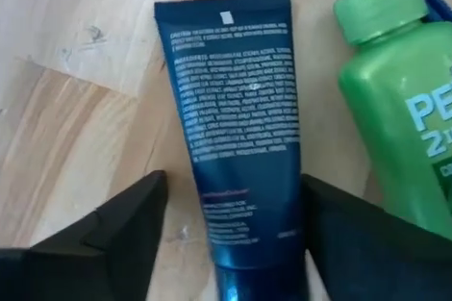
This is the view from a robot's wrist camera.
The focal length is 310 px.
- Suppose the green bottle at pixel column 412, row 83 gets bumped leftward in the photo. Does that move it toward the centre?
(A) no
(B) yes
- B
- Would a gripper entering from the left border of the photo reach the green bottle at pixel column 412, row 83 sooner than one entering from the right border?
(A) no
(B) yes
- A
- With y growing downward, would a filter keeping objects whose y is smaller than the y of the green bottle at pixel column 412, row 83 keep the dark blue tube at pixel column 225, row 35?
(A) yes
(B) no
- A
